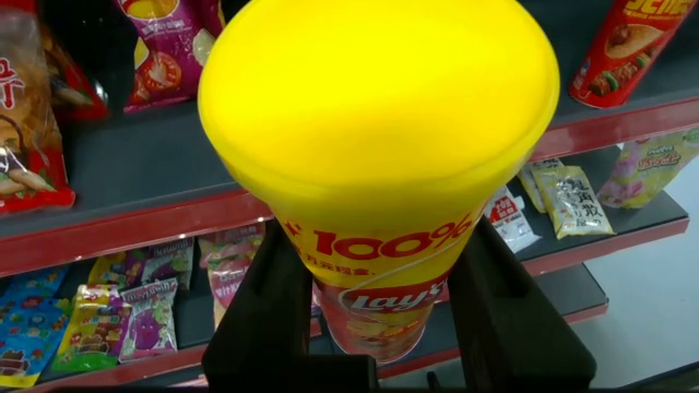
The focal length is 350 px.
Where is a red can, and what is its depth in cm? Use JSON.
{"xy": [644, 21], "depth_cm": 35.9}
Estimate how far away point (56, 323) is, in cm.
68.0
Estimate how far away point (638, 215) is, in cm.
82.0
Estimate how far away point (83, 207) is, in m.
0.347
